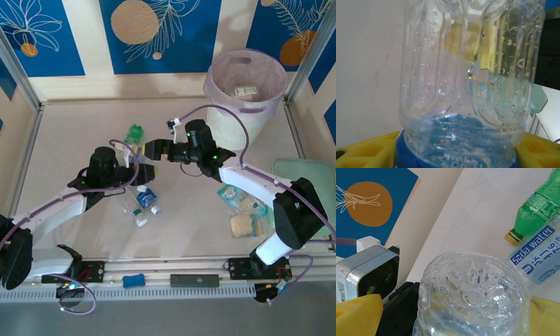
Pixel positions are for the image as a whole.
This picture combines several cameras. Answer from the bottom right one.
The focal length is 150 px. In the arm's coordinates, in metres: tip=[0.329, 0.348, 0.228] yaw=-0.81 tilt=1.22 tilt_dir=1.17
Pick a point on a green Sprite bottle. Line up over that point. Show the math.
Green Sprite bottle: at (541, 207)
Where the gripper would land: (556, 326)
Error right in the image: about 0.050 m (as if seen from straight overhead; perspective puts the point's pixel left of the landing spot)
Error up in the image: about 0.163 m
Image right, in the arm's axes = (cos(yaw), sin(yaw)) = (cos(-0.81), sin(-0.81)) = (0.689, -0.724)
Image up, in the arm's axes = (-sin(yaw), cos(yaw)) = (0.724, 0.689)
Move = error right * image right + error up * image up = 0.050 * (0.689, -0.724) + 0.163 * (0.724, 0.689) = (0.152, 0.076) m
Target = tip + move = (0.329, 0.348) + (0.152, 0.076) = (0.481, 0.424) m
Distance to move = sqrt(0.152^2 + 0.076^2) = 0.170 m
Already lined up (within 0.02 m)? 0.170 >= 0.02, so no
